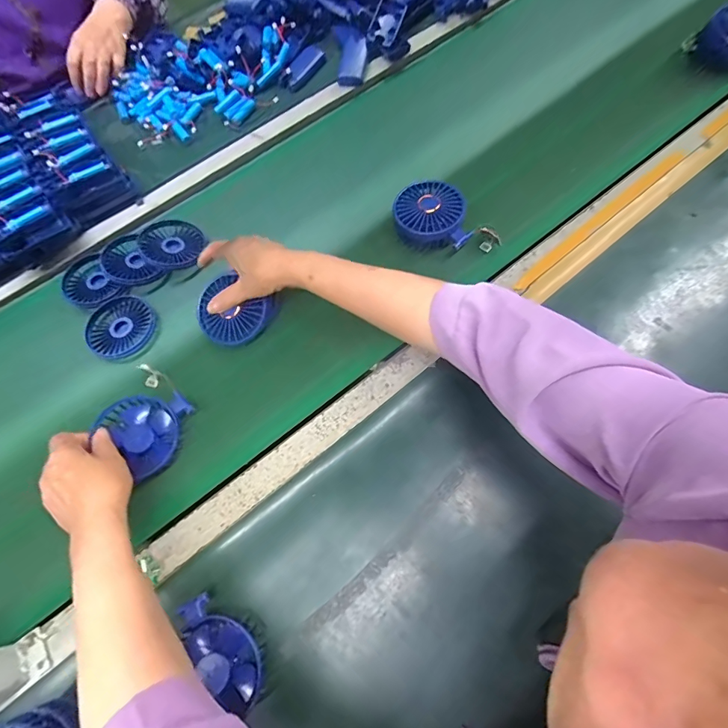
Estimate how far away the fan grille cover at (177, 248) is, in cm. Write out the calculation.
Endpoints: (137, 242), (208, 242)
True size ≈ 9.8 cm
Size in pixels = 208 - 137 = 71 px
Focal length ≈ 420 px
Distance from the camera = focal length * true size / size in pixels = 420 * 9.8 / 71 = 58.0 cm
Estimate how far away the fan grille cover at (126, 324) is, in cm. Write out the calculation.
Endpoints: (85, 327), (158, 327)
True size ≈ 9.5 cm
Size in pixels = 158 - 85 = 73 px
Distance from the camera = focal length * true size / size in pixels = 420 * 9.5 / 73 = 54.7 cm
